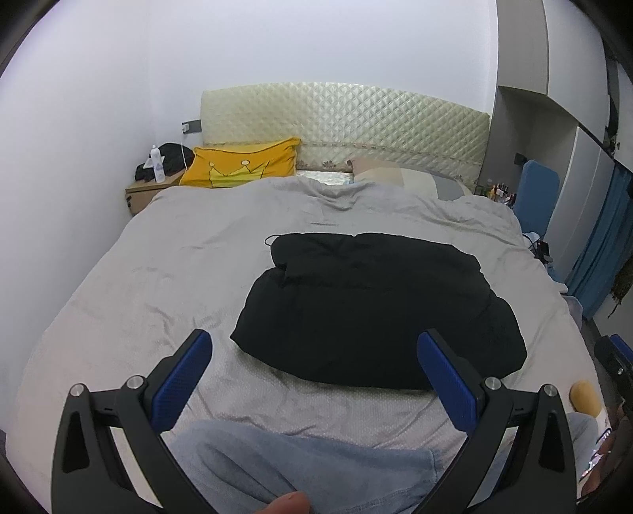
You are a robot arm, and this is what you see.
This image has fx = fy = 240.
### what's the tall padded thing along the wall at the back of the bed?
a cream quilted headboard

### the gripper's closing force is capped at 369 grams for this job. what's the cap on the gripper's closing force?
the closing force is capped at 369 grams.

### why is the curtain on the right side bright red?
it isn't red, the curtain on the right is blue.

### which is deeper the yellow pillow at pixel x=241, y=166 or the spot at pixel x=397, y=419
The yellow pillow at pixel x=241, y=166

### what is distance of the grey bed at pixel x=158, y=276 to the camera
Approx. 22.3 in

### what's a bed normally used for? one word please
sleeping

